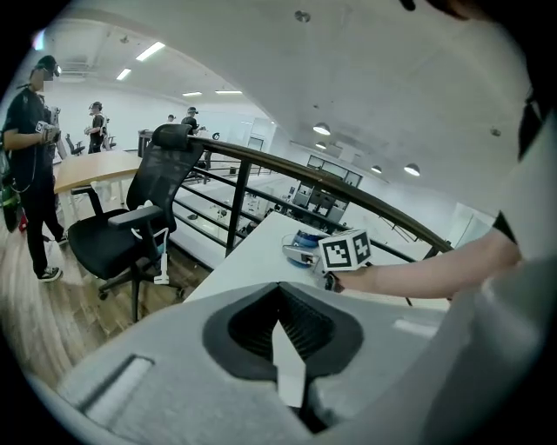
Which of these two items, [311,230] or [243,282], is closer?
[243,282]

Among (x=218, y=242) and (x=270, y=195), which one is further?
(x=218, y=242)

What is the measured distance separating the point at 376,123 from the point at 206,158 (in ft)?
16.12

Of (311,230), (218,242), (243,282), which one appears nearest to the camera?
(243,282)

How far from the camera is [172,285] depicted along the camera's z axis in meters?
0.77

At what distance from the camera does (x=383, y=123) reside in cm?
282.8

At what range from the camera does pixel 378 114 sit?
2598 millimetres

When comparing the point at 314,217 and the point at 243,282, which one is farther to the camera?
the point at 314,217

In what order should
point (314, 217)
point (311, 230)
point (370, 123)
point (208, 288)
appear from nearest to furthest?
point (208, 288), point (311, 230), point (314, 217), point (370, 123)

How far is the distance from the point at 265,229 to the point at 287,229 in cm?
10.0

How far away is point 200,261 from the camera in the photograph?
105.5 centimetres

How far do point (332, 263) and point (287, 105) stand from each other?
464.5cm

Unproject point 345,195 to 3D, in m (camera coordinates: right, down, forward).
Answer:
(0.345, -0.128, 0.634)

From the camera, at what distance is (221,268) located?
281 millimetres

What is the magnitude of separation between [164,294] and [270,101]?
418.2cm

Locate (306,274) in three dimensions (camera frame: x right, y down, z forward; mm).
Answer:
(80, 152, 351)

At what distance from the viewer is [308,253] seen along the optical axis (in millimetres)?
329

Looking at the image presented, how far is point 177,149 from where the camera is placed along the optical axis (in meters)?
0.67

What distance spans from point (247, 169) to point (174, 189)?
1.510 feet

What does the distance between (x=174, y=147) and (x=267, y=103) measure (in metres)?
3.33

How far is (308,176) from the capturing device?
643 millimetres

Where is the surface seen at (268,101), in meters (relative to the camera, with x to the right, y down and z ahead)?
(-0.255, -3.055, 2.663)

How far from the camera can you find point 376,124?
9.936ft
